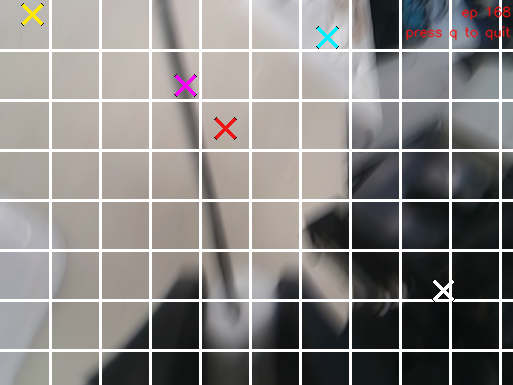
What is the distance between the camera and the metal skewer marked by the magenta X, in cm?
Approximately 52.2cm.
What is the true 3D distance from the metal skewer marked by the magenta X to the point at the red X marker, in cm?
I'd say 5.8cm.
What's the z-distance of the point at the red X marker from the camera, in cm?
Roughly 52.5cm.
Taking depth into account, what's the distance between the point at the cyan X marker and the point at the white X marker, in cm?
Looks like 73.4cm.
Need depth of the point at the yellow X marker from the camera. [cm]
Its depth is about 42.2cm.
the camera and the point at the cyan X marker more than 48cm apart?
yes
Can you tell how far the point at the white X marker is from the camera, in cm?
Around 17.0cm.
